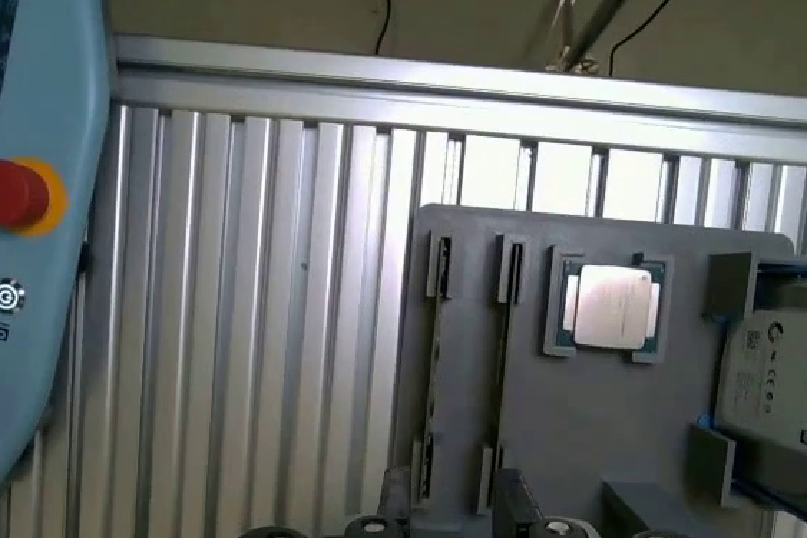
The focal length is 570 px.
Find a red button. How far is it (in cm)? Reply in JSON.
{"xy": [10, 197], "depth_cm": 24.8}
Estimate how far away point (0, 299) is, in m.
0.271
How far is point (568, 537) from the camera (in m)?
0.104
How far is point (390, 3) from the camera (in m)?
1.113
